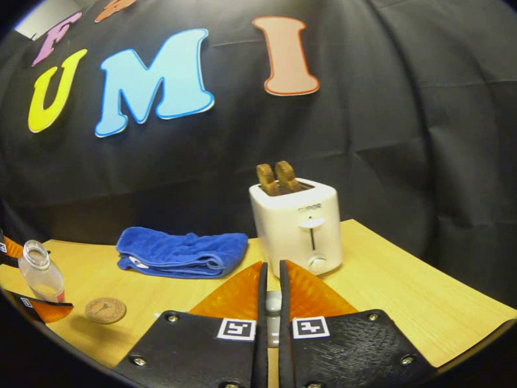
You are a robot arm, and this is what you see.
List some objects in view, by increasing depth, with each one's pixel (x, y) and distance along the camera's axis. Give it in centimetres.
- white toaster: [302, 228]; 29.1 cm
- bread slice: [285, 172]; 37.4 cm
- blue towel: [146, 251]; 39.7 cm
- light blue letter: [176, 66]; 43.4 cm
- orange letter: [290, 75]; 51.2 cm

